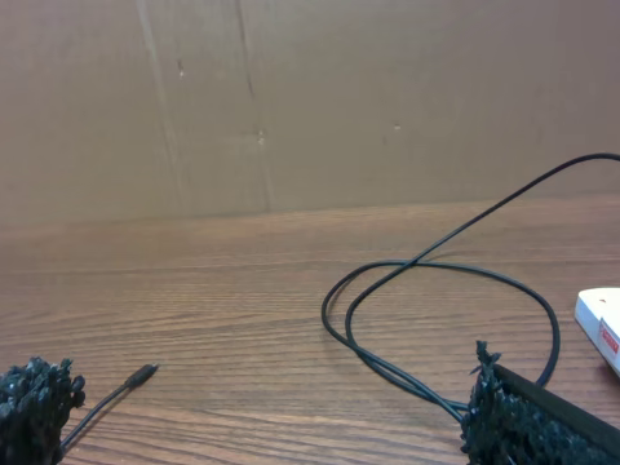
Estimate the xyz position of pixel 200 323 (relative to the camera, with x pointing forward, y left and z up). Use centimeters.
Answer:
(41.9, 11.2, -9.3)

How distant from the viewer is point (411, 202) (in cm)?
62.6

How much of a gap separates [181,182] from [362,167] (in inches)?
11.18

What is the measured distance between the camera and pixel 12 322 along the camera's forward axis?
1.498ft

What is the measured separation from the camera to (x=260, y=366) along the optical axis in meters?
0.359

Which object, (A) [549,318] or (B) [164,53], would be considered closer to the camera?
(A) [549,318]

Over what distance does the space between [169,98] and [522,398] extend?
619 mm

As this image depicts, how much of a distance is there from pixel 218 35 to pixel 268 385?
1.498 feet

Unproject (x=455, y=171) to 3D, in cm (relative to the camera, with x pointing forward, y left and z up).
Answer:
(59.9, -19.9, 8.5)

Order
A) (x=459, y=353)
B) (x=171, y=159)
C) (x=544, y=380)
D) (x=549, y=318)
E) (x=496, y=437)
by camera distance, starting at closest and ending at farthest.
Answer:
1. (x=496, y=437)
2. (x=544, y=380)
3. (x=459, y=353)
4. (x=549, y=318)
5. (x=171, y=159)

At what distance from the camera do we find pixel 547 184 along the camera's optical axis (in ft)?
1.945

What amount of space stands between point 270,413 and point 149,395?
0.353 feet

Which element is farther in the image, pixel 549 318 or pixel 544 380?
pixel 549 318

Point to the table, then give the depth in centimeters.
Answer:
[238, 310], 43.3 centimeters

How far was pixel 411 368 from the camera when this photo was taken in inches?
13.44

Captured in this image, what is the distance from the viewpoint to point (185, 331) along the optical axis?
41.1 cm

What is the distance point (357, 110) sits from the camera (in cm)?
57.8

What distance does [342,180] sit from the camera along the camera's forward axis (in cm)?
62.3
